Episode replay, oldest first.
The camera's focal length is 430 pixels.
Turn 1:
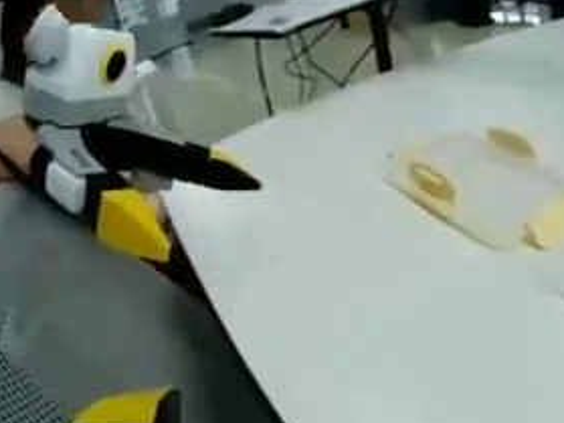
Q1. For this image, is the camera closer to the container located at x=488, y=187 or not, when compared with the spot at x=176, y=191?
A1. yes

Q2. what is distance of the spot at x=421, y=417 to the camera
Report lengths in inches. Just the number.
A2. 7.8

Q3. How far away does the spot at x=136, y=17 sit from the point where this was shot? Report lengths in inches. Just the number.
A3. 198.2

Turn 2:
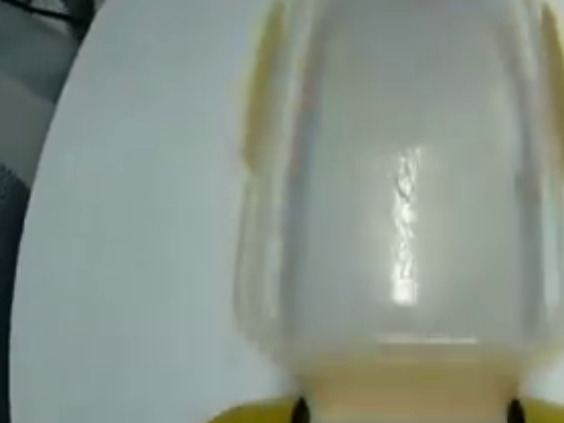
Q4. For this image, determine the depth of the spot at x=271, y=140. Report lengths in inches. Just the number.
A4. 8.0

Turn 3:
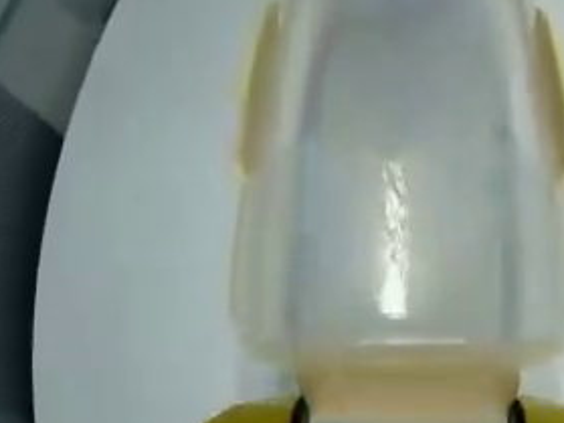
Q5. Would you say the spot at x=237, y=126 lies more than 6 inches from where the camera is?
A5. yes

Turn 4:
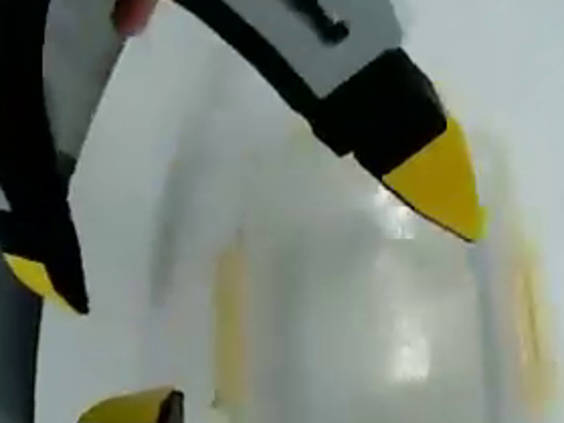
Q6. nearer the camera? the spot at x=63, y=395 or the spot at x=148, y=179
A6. spot at x=63, y=395

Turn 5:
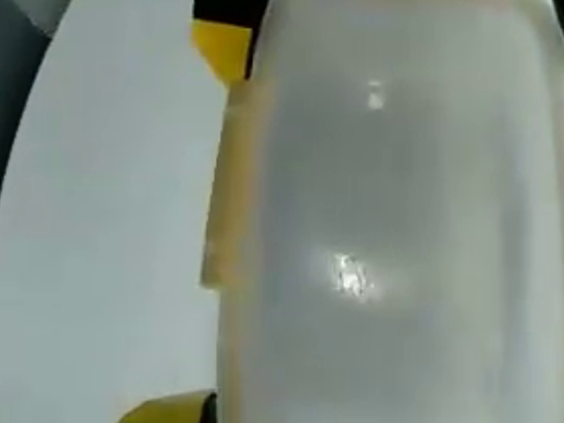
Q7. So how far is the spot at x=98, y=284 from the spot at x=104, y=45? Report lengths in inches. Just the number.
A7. 5.6

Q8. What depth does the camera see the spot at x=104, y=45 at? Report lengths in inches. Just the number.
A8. 9.5

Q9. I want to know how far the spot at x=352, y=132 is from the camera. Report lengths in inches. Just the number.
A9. 5.8

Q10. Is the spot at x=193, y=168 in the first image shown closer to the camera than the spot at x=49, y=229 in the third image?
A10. no

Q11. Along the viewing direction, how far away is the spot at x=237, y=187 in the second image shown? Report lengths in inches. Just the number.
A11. 8.0

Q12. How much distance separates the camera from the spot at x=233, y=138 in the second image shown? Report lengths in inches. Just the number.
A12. 8.3

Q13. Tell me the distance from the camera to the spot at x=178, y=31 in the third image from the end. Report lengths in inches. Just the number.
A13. 11.1

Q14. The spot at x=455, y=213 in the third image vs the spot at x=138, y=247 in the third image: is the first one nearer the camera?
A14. yes

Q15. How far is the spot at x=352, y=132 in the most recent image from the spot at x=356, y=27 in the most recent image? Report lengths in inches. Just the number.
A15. 1.7

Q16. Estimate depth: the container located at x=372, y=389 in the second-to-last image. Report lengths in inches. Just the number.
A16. 7.6

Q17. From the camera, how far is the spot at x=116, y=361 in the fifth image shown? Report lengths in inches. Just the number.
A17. 7.4

